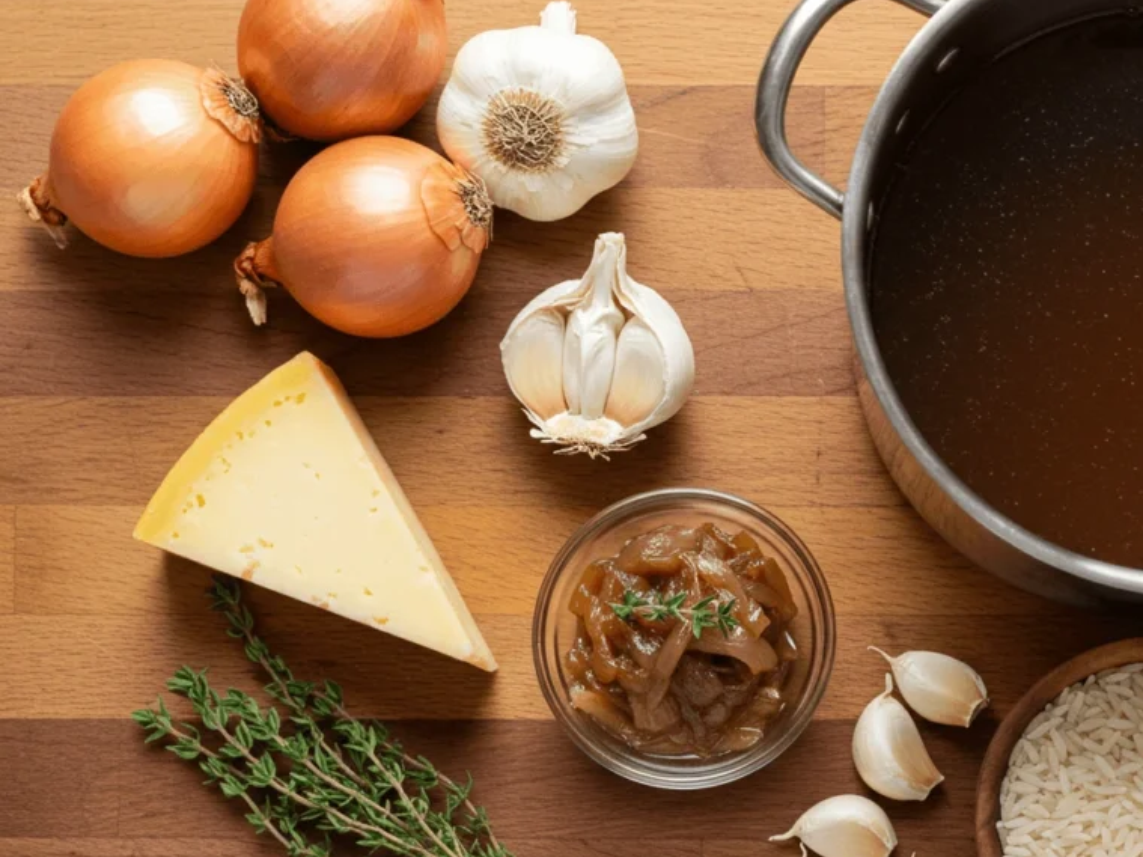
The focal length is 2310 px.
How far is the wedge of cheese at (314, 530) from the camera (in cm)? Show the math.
Endpoints: (133, 528), (497, 665)
Real span ≈ 12.8 cm
Apparent span = √((497 - 133)² + (665 - 528)²) = 389 px
Distance from the camera = focal length · real span / apparent span = 2310 · 12.8 / 389 = 76.0 cm
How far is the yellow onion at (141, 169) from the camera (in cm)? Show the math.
Endpoints: (19, 192), (253, 191)
Real span ≈ 7.4 cm
Apparent span = √((253 - 19)² + (192 - 191)²) = 234 px
Distance from the camera = focal length · real span / apparent span = 2310 · 7.4 / 234 = 73.1 cm
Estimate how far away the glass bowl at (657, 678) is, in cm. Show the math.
Endpoints: (531, 634), (837, 636)
Real span ≈ 10.0 cm
Apparent span = √((837 - 531)² + (636 - 634)²) = 306 px
Distance from the camera = focal length · real span / apparent span = 2310 · 10.0 / 306 = 75.5 cm
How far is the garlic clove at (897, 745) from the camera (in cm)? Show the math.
Endpoints: (872, 699), (924, 801)
Real span ≈ 3.7 cm
Apparent span = √((924 - 872)² + (801 - 699)²) = 114 px
Distance from the camera = focal length · real span / apparent span = 2310 · 3.7 / 114 = 75.0 cm
